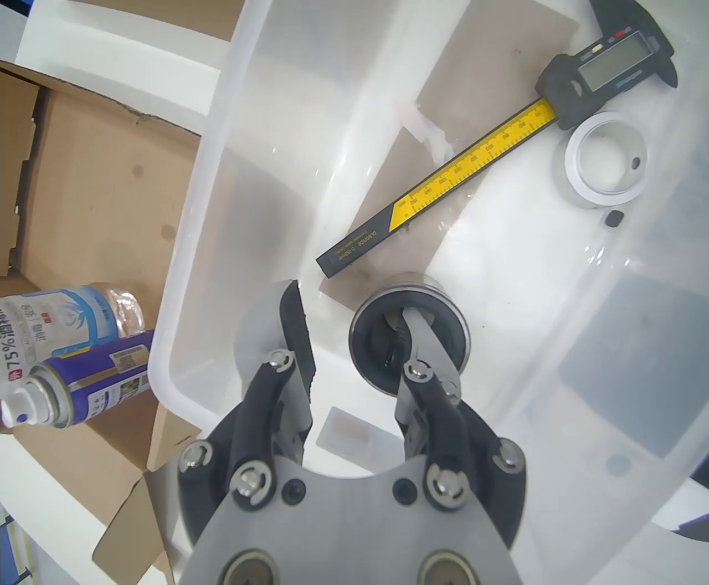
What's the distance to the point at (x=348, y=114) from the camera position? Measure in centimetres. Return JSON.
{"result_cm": 16.3}
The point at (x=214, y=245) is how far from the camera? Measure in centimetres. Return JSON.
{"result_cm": 11.0}
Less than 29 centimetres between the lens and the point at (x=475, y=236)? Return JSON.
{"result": true}
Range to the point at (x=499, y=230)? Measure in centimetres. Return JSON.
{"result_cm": 15.8}
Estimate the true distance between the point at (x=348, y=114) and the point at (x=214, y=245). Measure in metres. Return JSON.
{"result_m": 0.122}
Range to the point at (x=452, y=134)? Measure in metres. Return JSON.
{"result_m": 0.154}
